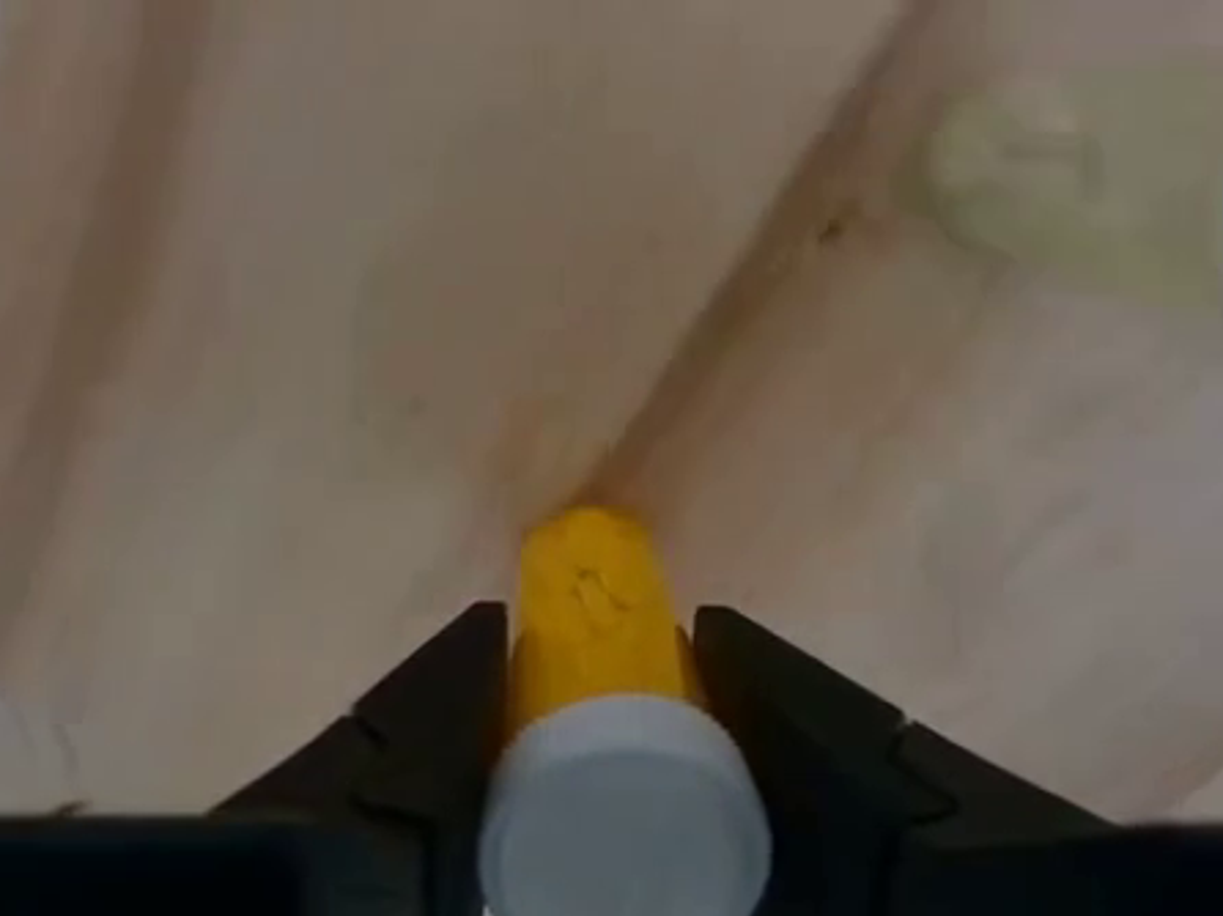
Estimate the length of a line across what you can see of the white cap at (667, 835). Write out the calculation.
Physical size ≈ 2.4 cm
Opposite edges: (483, 835), (769, 835)
Size in the image = 769 - 483 = 286 px
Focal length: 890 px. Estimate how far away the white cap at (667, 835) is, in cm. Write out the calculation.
Distance from the camera = focal length · physical size / size in the image = 890 · 2.4 / 286 = 7.5 cm
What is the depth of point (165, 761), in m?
0.15
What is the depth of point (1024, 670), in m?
0.17
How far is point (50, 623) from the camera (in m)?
0.14
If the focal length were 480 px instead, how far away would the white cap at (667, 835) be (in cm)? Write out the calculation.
Distance from the camera = focal length · physical size / size in the image = 480 · 2.4 / 286 = 4.0 cm
